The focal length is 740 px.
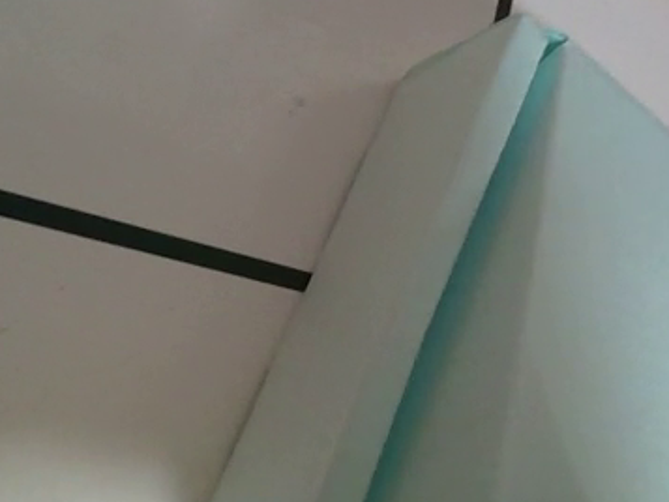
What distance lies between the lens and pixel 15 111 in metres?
0.118

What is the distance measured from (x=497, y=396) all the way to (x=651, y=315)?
3.3cm

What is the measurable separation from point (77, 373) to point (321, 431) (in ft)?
0.136

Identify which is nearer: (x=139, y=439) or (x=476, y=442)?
(x=476, y=442)

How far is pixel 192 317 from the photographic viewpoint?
5.15 inches

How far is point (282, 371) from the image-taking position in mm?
131

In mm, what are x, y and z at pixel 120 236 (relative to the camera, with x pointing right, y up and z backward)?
(-35, 2, -125)

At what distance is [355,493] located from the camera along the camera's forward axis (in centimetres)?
10.6

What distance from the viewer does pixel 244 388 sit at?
0.443ft

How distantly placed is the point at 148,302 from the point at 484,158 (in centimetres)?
6.0

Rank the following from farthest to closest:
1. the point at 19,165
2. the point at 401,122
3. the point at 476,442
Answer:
the point at 401,122 → the point at 19,165 → the point at 476,442

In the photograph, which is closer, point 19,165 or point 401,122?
point 19,165

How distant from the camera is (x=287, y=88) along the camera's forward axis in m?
0.139

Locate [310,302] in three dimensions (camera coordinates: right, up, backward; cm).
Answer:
(-0.4, -0.9, -13.5)

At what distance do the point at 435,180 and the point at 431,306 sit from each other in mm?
21

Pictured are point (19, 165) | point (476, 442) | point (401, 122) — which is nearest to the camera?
point (476, 442)

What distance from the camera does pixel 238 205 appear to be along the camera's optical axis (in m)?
0.135

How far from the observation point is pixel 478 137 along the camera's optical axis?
4.58 inches

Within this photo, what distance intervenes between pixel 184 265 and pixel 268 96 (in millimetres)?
34

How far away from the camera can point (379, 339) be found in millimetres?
109

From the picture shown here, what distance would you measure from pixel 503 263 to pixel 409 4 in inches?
2.66

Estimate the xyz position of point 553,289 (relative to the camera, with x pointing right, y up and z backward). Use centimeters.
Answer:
(3.2, -0.6, -10.5)
